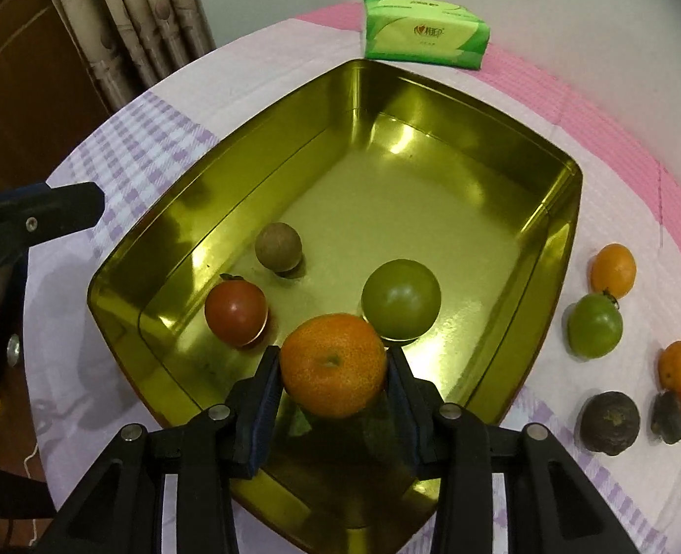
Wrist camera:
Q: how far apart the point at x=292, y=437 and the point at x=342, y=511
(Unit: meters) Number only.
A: 0.044
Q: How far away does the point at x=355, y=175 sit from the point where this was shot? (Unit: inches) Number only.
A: 7.4
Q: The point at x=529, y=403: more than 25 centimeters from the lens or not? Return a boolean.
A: False
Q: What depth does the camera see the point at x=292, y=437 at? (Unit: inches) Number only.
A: 5.0
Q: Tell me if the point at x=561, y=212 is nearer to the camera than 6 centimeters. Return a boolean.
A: False
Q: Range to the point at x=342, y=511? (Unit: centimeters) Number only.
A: 11.1
